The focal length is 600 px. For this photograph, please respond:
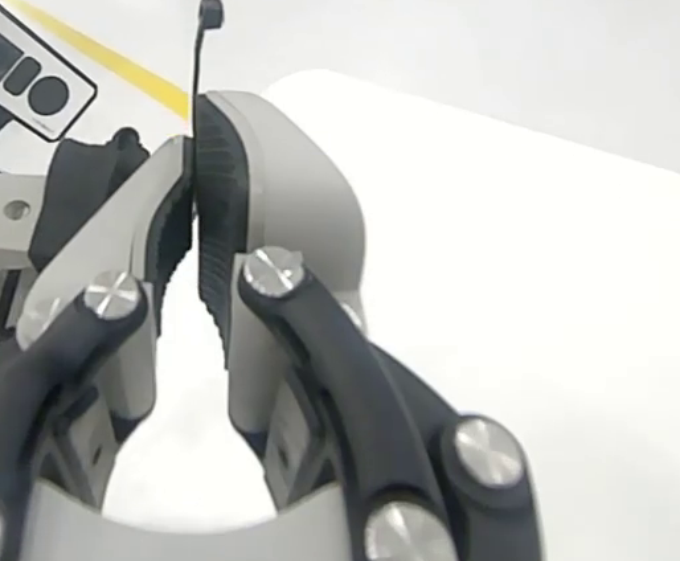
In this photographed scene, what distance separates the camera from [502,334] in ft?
1.362

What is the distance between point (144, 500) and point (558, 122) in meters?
1.387

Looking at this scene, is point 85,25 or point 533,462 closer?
point 533,462

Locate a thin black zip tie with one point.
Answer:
(207, 13)

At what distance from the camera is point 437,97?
1.675 meters

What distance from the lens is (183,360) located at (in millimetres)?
453

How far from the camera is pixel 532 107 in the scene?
1568mm

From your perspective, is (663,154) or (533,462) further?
(663,154)

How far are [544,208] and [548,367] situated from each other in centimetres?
12.7

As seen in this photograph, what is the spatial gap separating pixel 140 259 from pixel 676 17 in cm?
190.4

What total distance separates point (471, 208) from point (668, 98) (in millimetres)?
1223

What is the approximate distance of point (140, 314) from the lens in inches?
3.26

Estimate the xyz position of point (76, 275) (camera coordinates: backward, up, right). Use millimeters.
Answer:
(-85, 0, -40)

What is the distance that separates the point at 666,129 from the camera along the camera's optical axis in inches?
56.16

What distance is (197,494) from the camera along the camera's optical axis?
0.390m

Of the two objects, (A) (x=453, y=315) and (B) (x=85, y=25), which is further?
(B) (x=85, y=25)

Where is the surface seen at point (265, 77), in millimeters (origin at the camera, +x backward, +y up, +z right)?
(-1991, 713, -260)

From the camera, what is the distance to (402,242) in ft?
1.576
